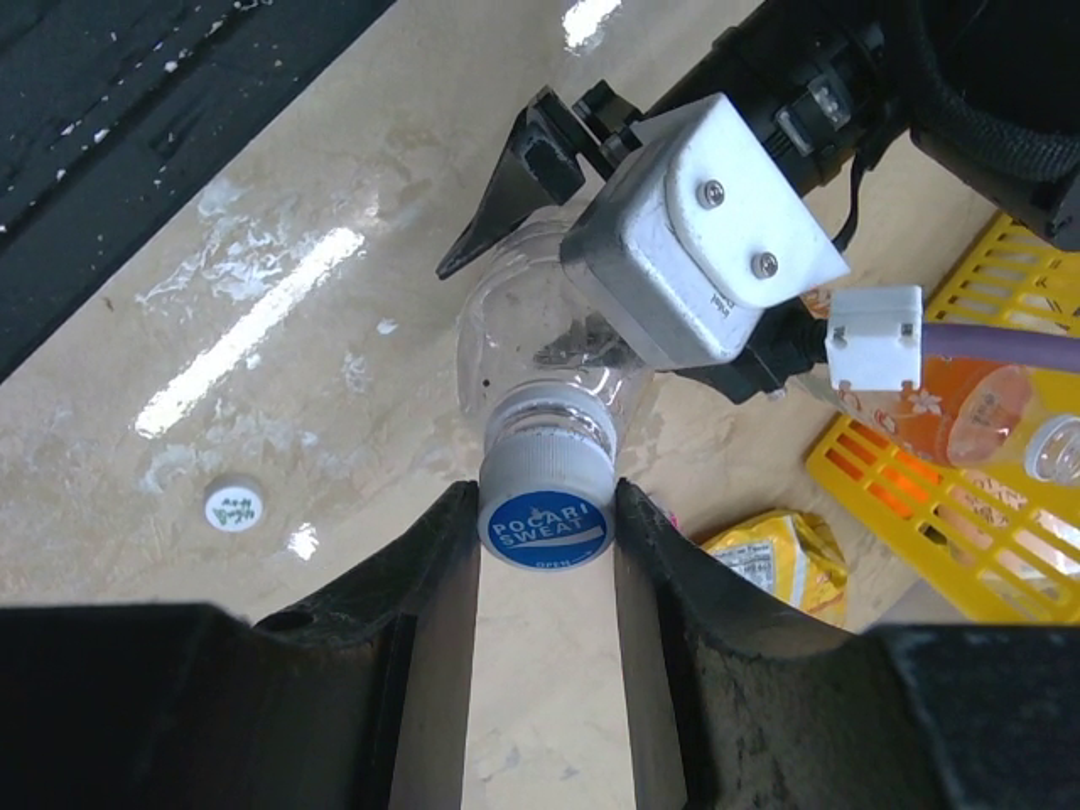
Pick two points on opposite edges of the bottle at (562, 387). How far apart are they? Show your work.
Physical span: about 5.1 cm
Endpoints: (461, 403), (650, 375)
Apparent span = sqrt((650 - 461)^2 + (403 - 375)^2) = 191 px
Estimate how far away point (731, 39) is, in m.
0.206
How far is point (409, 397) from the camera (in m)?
0.385
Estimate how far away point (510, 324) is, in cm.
17.6
